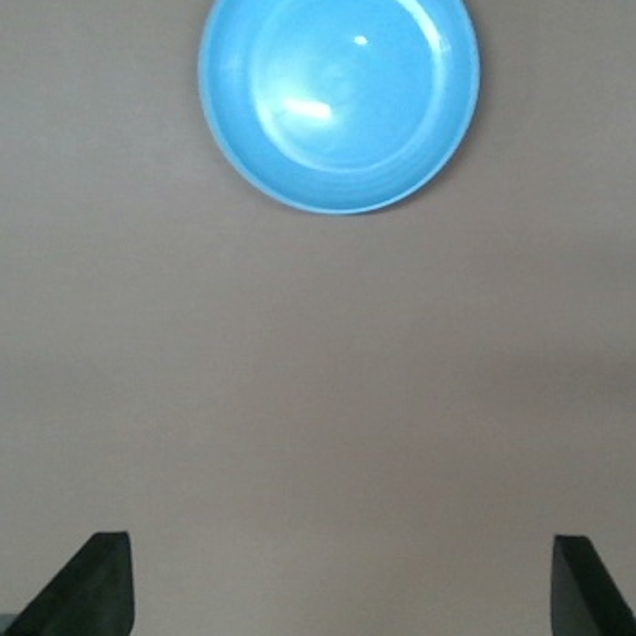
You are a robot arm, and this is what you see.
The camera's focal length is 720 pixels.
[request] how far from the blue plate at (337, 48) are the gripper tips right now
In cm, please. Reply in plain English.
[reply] Measured from the fingertips, the blue plate at (337, 48) is 43.7 cm away.
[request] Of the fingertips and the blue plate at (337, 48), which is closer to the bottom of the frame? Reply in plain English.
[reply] The fingertips are nearer the bottom of the frame than the blue plate at (337, 48).
